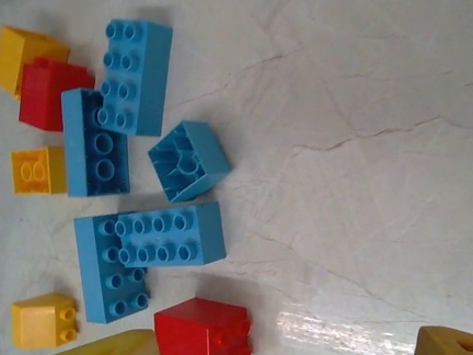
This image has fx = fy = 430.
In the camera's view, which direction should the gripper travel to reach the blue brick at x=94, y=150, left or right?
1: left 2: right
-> 1: left
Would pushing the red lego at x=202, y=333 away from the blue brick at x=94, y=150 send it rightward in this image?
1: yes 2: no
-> 1: yes
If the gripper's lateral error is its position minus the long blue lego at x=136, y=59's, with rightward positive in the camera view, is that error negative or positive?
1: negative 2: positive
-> 2: positive
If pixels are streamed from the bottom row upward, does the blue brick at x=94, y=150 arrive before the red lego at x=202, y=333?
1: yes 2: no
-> 2: no
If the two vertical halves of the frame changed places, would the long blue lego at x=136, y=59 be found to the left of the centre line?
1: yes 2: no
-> 2: no
